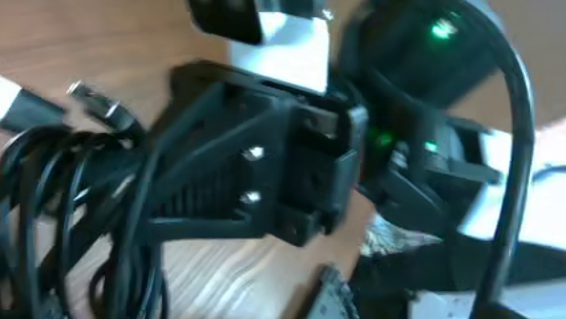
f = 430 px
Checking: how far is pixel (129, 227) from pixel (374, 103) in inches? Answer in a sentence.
The vector from pixel (129, 227) to pixel (374, 103) has a length of 6.3 in.
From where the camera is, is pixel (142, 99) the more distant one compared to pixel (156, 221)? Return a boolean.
true
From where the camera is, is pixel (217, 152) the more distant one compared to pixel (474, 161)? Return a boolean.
false
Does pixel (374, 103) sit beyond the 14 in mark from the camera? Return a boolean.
false
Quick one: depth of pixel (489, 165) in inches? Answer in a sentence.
The range from the camera to pixel (489, 165) is 10.5 in.
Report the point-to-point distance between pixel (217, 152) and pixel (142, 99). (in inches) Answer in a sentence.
The 3D distance between pixel (217, 152) and pixel (142, 99) comes to 12.8 in.
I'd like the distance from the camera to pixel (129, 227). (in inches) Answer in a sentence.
The depth at pixel (129, 227) is 5.4 in.
